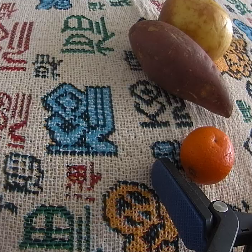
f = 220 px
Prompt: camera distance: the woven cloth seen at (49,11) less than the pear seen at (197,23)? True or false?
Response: False.

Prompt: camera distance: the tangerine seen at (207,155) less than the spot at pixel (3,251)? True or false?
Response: False.

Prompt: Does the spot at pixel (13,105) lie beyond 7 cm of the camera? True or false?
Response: True.

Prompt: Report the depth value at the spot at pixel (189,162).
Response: The camera is 121 mm from the spot at pixel (189,162).

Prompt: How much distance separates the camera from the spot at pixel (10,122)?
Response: Depth: 118 mm.

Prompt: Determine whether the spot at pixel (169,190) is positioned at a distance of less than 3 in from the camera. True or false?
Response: False.

